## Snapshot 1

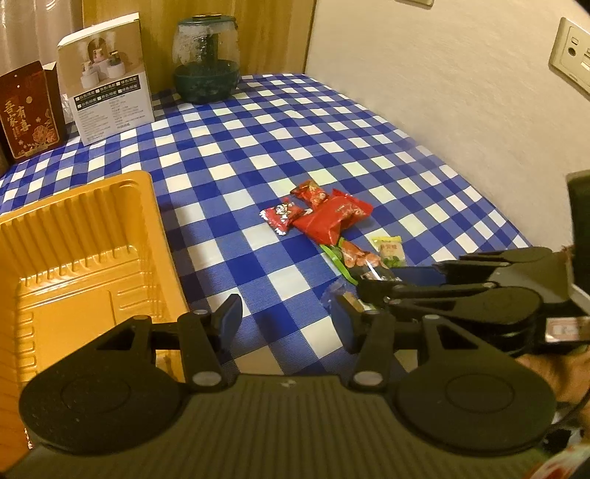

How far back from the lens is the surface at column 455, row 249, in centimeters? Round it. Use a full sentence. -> Along the camera's viewing axis, the surface at column 455, row 249 is 28 cm out.
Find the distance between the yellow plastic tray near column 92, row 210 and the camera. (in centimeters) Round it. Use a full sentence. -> The picture puts the yellow plastic tray near column 92, row 210 at a depth of 21 cm.
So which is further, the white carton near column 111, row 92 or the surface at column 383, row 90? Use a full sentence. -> Of the white carton near column 111, row 92 and the surface at column 383, row 90, the camera is farther from the surface at column 383, row 90.
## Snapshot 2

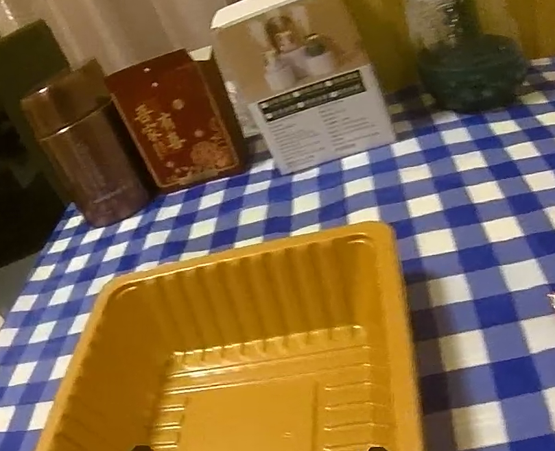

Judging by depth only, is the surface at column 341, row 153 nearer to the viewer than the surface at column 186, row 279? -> no
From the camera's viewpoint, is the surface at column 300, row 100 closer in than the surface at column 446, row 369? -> no
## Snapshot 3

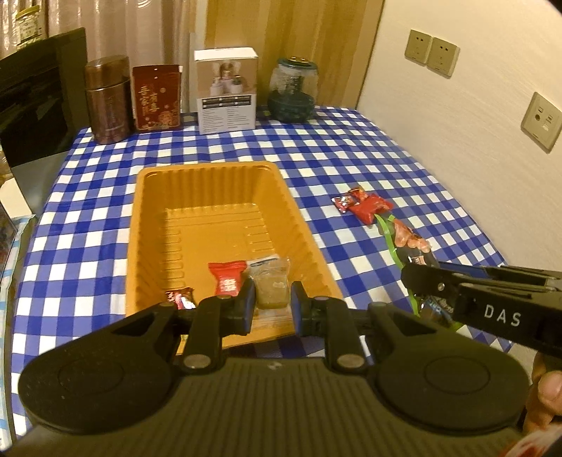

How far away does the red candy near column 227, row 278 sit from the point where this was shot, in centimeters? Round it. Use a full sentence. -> Along the camera's viewing axis, the red candy near column 227, row 278 is 29 cm out.
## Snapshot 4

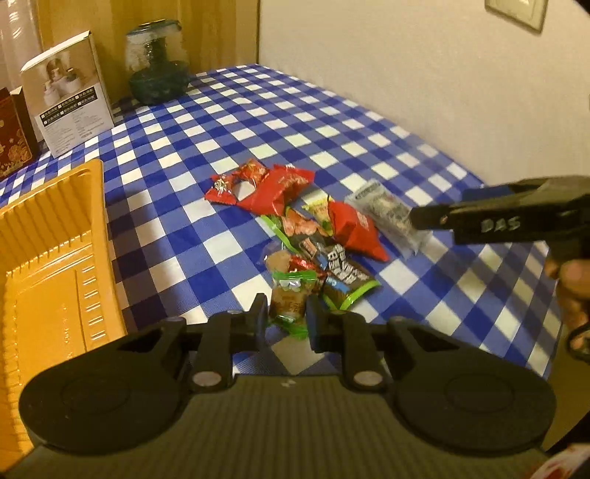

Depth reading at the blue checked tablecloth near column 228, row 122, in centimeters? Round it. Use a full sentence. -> The estimated depth of the blue checked tablecloth near column 228, row 122 from the camera is 40 cm.
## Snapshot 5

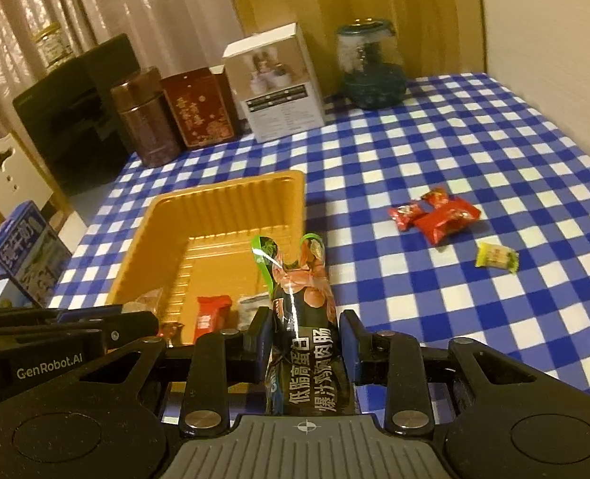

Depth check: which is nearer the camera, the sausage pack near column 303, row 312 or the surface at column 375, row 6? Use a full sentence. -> The sausage pack near column 303, row 312 and the surface at column 375, row 6 differ in depth, and the closer of them is the sausage pack near column 303, row 312.
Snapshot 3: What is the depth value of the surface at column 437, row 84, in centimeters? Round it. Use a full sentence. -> The z-distance from the camera to the surface at column 437, row 84 is 50 cm.
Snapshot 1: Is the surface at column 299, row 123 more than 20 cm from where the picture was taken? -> yes
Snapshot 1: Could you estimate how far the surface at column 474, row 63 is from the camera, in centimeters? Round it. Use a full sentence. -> The surface at column 474, row 63 sits 29 cm from the camera.
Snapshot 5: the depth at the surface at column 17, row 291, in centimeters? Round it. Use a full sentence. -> The estimated depth of the surface at column 17, row 291 from the camera is 74 cm.
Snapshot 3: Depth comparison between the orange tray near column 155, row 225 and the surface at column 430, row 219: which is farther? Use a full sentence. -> Between the orange tray near column 155, row 225 and the surface at column 430, row 219, the greater distance from the camera belongs to the surface at column 430, row 219.
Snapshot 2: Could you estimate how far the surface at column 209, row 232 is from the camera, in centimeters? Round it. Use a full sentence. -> In camera coordinates, the surface at column 209, row 232 has a depth of 53 cm.
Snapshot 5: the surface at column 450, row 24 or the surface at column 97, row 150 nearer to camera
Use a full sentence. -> Of the surface at column 450, row 24 and the surface at column 97, row 150, the lower depth value goes to the surface at column 450, row 24.
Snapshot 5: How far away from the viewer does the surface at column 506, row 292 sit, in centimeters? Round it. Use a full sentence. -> The distance between the lens and the surface at column 506, row 292 is 30 cm.
